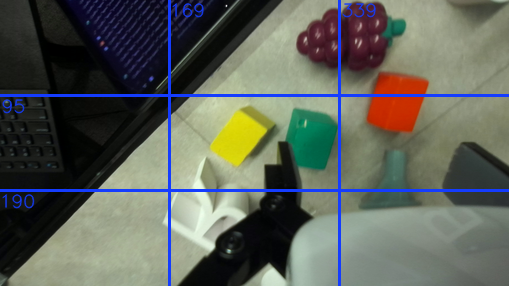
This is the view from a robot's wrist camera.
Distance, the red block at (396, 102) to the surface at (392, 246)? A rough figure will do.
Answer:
17 cm
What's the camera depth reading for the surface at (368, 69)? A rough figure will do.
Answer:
24 cm
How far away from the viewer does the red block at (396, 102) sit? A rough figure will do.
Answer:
22 cm
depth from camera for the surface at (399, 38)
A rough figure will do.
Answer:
23 cm
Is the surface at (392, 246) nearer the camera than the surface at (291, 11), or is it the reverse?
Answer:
the surface at (392, 246)
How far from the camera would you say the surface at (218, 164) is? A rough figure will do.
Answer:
27 cm
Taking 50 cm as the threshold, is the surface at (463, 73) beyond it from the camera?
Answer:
no
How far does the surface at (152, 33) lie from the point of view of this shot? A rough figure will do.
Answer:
22 cm
